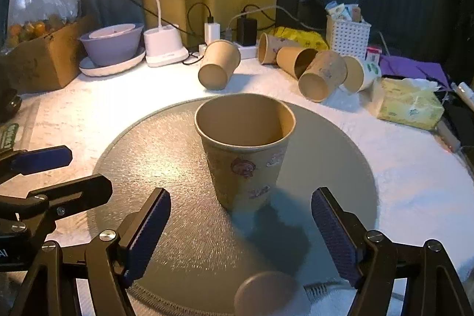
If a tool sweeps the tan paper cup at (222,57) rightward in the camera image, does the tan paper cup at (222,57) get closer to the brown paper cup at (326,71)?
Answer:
yes
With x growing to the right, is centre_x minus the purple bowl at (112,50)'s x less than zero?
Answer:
no
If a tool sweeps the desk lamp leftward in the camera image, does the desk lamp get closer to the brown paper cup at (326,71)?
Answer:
no
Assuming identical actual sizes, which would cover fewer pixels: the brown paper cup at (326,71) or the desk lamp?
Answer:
the desk lamp
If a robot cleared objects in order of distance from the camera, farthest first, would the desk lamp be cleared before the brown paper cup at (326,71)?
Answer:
yes
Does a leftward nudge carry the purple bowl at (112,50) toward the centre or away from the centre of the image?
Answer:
away from the centre
